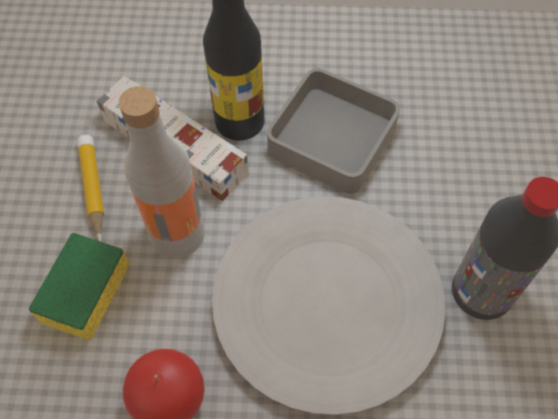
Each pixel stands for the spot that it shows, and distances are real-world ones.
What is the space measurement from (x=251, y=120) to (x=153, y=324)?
0.831ft

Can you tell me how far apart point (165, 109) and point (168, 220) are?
0.176 metres

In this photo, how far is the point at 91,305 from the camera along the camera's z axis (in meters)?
0.678

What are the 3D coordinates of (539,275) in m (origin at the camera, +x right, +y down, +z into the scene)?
(0.277, 0.070, 0.729)

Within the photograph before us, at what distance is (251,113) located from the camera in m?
0.780

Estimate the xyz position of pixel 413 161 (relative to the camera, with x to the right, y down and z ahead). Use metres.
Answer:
(0.156, -0.056, 0.801)

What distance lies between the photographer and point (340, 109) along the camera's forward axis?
83.4 cm

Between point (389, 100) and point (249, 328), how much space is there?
31.0 centimetres

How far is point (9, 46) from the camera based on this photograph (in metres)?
0.893

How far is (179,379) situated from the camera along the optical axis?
0.612 meters

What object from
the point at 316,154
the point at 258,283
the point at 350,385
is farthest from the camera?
the point at 316,154

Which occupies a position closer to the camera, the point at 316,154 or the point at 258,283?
the point at 258,283

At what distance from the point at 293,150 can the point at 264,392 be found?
0.266m

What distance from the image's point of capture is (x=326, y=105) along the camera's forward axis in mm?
838

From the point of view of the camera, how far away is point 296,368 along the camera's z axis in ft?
2.210

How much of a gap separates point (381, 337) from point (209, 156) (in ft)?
0.878

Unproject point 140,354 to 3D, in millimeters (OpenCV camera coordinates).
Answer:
(-139, 145, 691)

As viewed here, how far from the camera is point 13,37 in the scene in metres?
0.900

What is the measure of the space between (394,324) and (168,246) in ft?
0.809

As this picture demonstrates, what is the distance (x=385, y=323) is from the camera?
2.297 feet

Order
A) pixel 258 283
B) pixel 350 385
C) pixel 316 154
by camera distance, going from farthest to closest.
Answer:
pixel 316 154 > pixel 258 283 > pixel 350 385

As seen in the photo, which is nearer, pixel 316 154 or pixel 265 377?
pixel 265 377

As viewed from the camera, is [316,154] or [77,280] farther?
[316,154]
